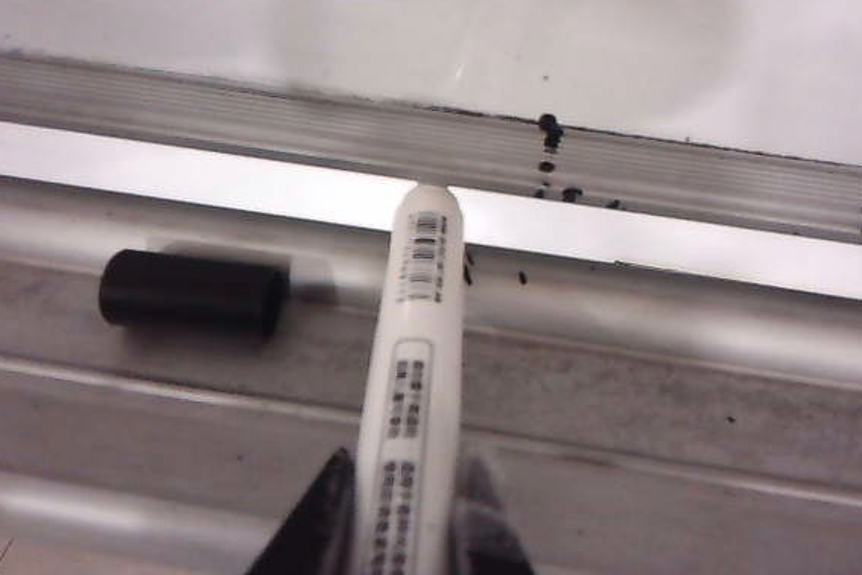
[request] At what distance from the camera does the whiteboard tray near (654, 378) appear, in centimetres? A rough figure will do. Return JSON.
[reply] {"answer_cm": 14}
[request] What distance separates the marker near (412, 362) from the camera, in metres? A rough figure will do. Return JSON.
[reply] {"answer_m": 0.11}
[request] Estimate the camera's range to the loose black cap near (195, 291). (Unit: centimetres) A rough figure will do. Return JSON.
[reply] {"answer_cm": 14}
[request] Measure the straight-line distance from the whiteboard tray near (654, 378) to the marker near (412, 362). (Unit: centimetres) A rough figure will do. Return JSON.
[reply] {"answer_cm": 6}
